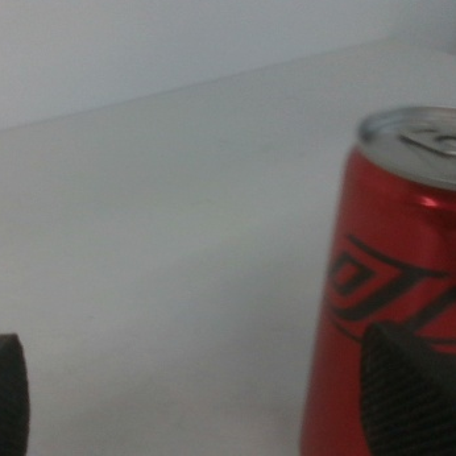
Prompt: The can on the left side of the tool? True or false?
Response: False.

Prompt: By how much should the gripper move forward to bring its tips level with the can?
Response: About 4.8 centimeters.

